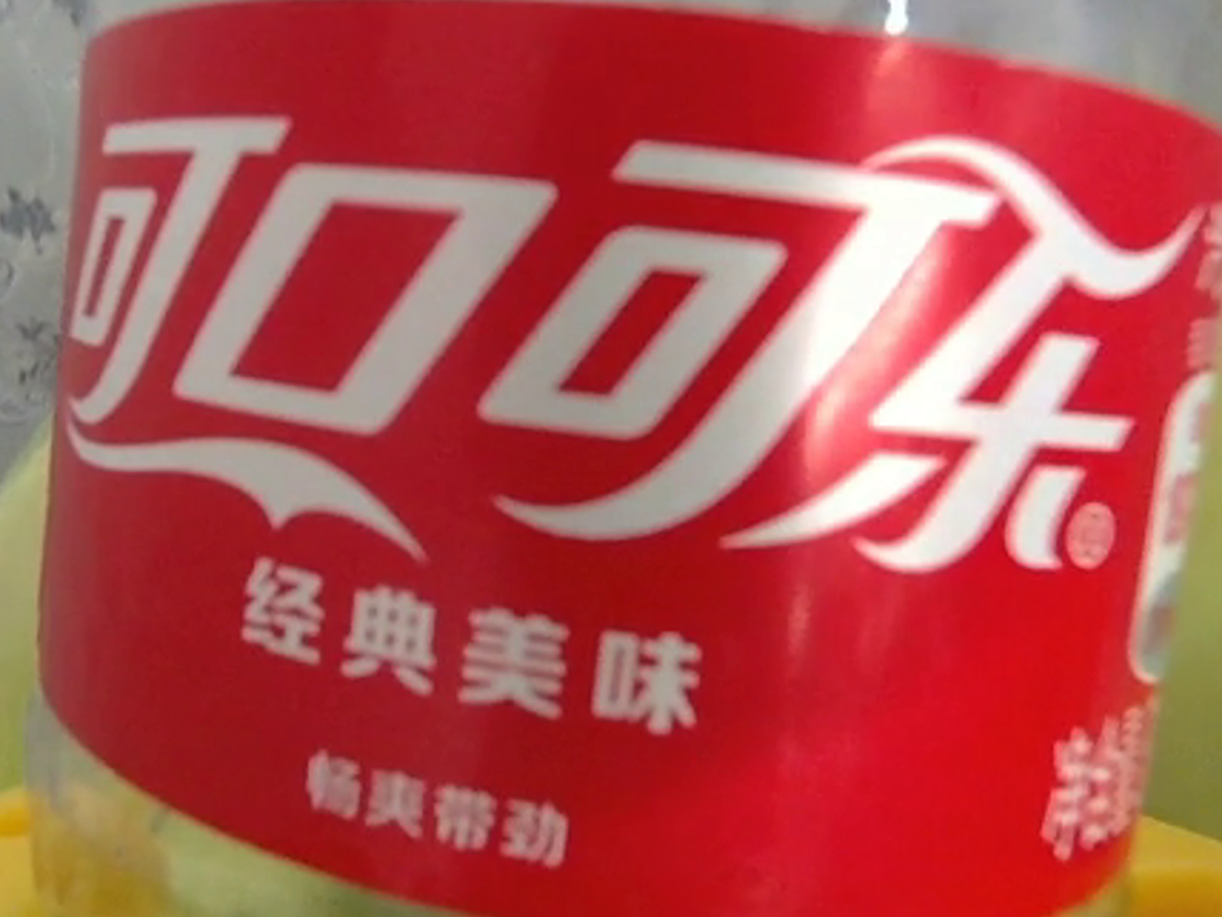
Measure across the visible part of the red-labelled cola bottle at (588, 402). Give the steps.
Actual size ≈ 6.3 cm
Edge pixels: (58, 402), (1206, 402)
Size in the image = 1206 - 58 = 1148 px
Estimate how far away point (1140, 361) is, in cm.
5.4
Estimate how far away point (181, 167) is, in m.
0.056
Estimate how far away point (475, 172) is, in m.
0.049
